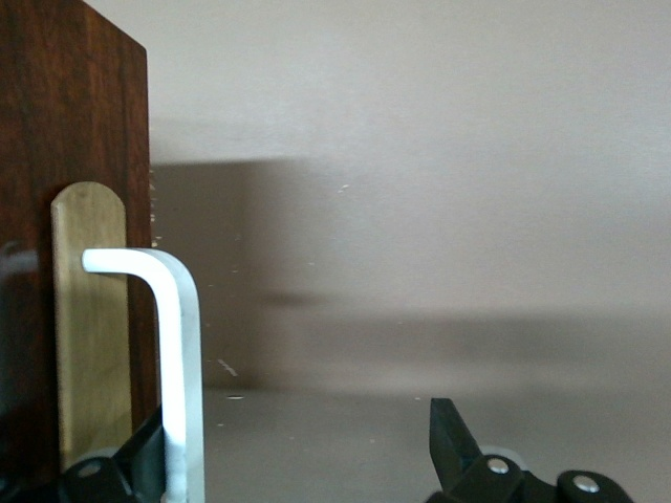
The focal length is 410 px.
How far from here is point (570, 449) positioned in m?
0.263

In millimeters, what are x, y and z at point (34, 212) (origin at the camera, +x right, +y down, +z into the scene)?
(-91, -13, 120)

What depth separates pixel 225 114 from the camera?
0.279 meters

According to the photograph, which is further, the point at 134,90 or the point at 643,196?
the point at 643,196

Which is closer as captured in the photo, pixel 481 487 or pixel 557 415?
pixel 481 487

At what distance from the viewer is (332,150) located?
0.890ft

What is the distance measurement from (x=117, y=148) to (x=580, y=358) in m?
0.282

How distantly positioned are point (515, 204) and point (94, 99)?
0.231 meters

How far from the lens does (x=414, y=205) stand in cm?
26.6

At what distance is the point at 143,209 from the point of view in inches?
6.34

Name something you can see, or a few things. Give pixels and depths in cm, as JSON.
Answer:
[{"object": "handle bar", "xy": [175, 346], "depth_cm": 12.0}]

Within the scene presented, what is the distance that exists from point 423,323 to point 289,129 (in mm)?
158

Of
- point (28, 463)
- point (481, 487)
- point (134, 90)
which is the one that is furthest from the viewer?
point (134, 90)

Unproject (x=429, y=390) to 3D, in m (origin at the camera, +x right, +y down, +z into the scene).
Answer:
(0.061, 0.090, 0.272)

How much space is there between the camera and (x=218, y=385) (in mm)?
291

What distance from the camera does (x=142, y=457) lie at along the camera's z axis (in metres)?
0.115

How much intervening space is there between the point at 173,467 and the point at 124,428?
30 mm

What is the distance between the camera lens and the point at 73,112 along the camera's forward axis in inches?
5.25
